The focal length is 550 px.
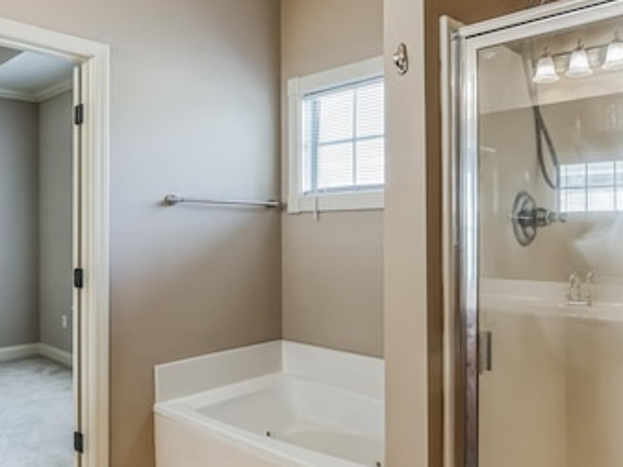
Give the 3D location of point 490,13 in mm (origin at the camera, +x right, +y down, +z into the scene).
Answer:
(568, -696, 1683)

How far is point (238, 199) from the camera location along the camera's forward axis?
2.95 meters

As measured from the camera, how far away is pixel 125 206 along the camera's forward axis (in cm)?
252

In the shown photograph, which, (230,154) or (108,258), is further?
(230,154)

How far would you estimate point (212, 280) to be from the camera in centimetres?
285

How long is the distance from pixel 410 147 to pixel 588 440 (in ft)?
4.52

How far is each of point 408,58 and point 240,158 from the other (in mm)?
1597

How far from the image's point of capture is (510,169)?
1731 millimetres

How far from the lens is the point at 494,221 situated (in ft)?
5.48

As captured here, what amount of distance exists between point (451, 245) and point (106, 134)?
1.65 m

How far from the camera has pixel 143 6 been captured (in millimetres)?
2570

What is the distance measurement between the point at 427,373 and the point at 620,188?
3.40 feet

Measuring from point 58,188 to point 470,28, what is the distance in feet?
15.5

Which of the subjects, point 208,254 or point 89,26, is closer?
point 89,26

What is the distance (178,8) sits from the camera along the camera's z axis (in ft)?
8.85

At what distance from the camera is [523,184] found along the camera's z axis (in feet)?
5.94

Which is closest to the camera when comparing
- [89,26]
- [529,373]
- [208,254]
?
[529,373]

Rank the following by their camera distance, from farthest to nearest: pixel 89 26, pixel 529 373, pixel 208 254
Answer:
pixel 208 254
pixel 89 26
pixel 529 373

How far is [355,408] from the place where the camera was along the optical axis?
271 cm

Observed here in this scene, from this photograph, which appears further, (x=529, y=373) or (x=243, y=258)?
(x=243, y=258)

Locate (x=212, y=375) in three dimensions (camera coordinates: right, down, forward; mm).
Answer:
(-493, 713, 2833)

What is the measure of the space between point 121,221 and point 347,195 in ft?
3.56

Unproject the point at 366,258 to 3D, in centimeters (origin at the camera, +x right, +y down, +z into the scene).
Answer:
(28, 12, 275)
